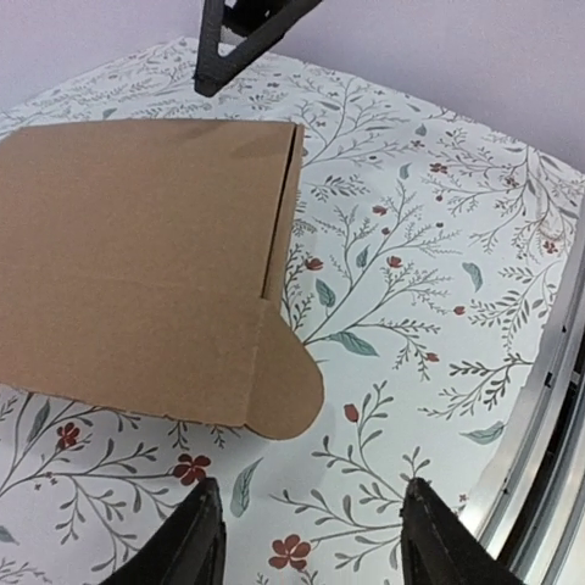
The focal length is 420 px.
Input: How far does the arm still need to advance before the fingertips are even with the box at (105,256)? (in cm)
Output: Around 10.6 cm
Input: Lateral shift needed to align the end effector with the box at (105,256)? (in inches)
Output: Left: 3.9 in
